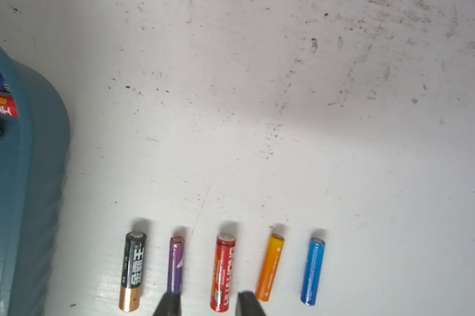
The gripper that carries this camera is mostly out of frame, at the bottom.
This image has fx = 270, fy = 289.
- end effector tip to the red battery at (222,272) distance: 9.2 centimetres
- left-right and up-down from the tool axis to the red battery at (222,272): 1.3 centimetres to the right, 6.1 centimetres down
